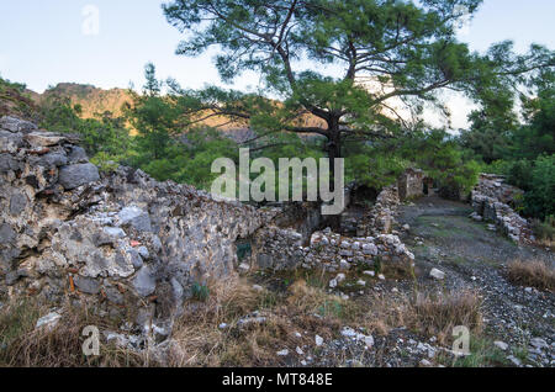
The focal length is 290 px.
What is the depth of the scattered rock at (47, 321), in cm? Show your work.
Opposite edges: (35, 328), (61, 314)
Real size ≈ 23.6 cm
Apparent size = √((61 − 35)² + (328 − 314)²) = 30 px
Distance = focal length × real size / apparent size = 290 × 23.6 / 30 = 228.1 cm
